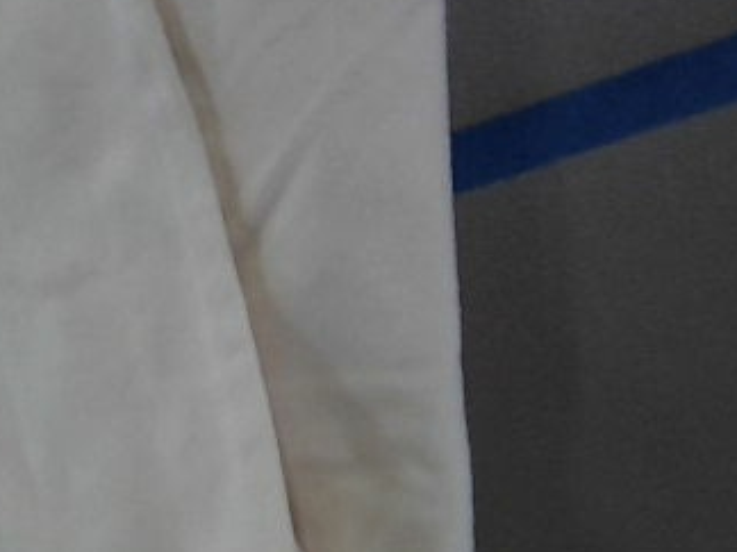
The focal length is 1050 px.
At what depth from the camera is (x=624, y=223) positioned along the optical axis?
171 millimetres

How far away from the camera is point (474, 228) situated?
17.4cm

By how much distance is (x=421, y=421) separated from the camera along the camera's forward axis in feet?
0.543

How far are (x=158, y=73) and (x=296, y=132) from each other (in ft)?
0.082

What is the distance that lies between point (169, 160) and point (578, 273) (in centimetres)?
6.8

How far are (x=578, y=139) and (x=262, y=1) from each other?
0.179 feet

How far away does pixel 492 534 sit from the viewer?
17.5 centimetres

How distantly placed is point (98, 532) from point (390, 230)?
0.069 meters

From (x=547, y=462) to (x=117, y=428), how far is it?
70mm

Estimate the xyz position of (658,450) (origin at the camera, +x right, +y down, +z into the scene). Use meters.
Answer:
(0.045, 0.028, 0.171)

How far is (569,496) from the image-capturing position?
17.3cm

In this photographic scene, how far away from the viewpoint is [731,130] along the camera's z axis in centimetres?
16.8

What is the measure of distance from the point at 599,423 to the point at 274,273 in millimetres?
57

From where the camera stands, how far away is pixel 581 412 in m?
0.173

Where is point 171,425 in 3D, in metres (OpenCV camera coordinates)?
(-0.032, 0.024, 0.169)

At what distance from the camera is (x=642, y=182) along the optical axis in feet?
0.559

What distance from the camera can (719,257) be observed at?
169mm

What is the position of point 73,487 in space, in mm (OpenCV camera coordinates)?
(-49, 35, 170)
